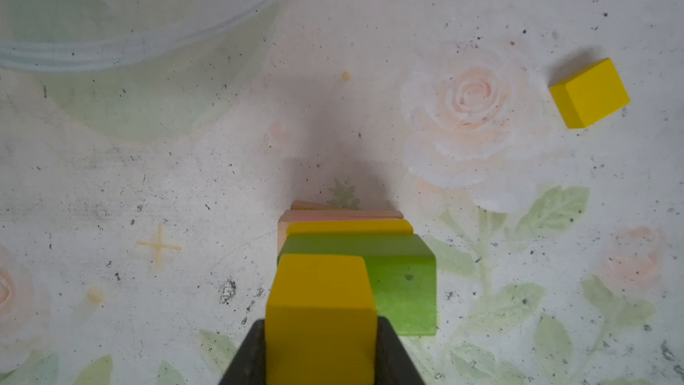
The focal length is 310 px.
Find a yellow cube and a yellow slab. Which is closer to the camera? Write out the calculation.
Yellow cube: at (587, 96), depth ≈ 19.2 cm
Yellow slab: at (303, 228), depth ≈ 14.9 cm
Comparison: 14.9 < 19.2
Closer: yellow slab
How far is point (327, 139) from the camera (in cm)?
21.7
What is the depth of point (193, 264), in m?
0.229
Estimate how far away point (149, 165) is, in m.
0.224
